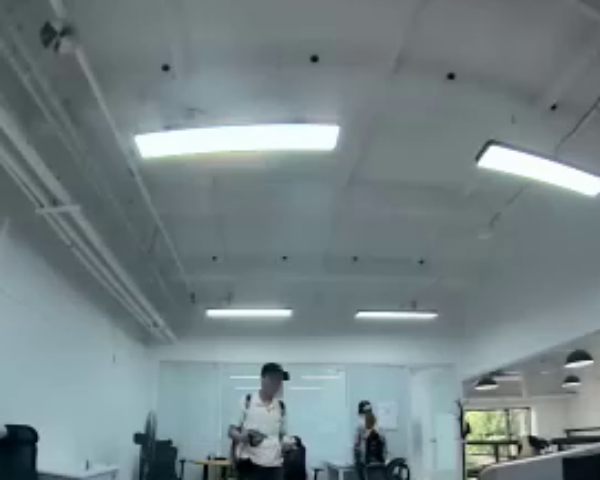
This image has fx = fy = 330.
Checking: how far is pixel <34, 180> from my camera right now, in cm? Leave out the unit.
Answer:
214
Can you tell how much farther the camera is from pixel <220, 315> than from pixel <21, 222>, in cm? Leave out the unit.
Answer:
304
What's the distance from my viewpoint to pixel <195, 118>, in cm? Leave out the unit.
Answer:
312
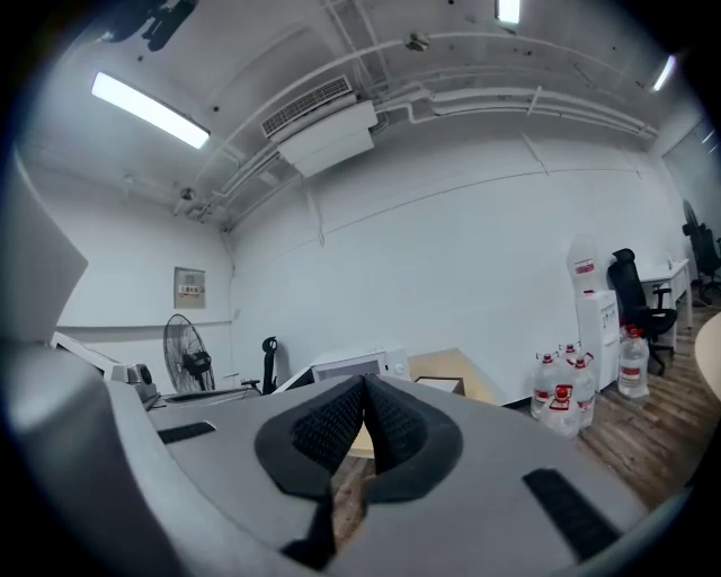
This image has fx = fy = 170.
Checking: how far is pixel <283, 195> from my camera right now, in cm? Leave out the unit.
Answer:
230
Can you tell how much farther the camera is from pixel <278, 160> than from pixel <474, 234>, in cm? Leave out the unit.
Answer:
37
What's the distance from my viewpoint to pixel <478, 364>, in cm? Leave out the unit.
Answer:
130
